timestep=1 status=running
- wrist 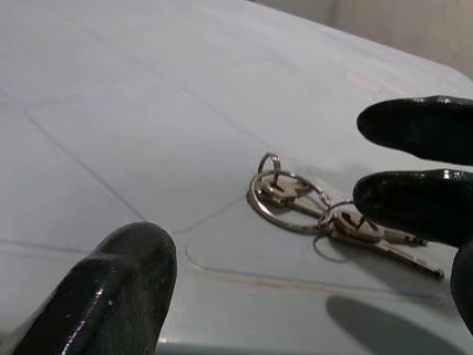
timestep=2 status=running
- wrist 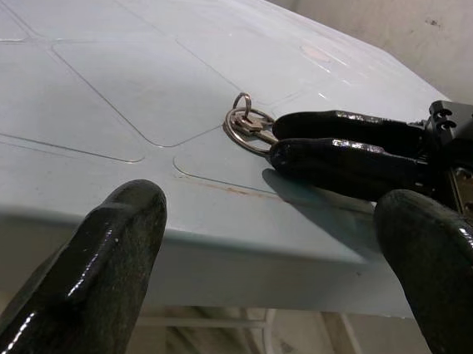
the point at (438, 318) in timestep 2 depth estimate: 71 millimeters.
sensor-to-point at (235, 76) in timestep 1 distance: 372 millimeters.
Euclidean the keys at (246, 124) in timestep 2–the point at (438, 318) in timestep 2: 144 millimeters.
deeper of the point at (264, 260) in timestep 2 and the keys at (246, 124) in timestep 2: The keys at (246, 124) in timestep 2.
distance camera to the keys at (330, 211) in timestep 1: 202 millimeters.
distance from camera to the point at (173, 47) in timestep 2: 272 millimeters.
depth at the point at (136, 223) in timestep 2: 75 millimeters.
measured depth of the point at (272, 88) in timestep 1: 372 millimeters.
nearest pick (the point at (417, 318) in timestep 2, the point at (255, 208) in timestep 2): The point at (417, 318) in timestep 2.
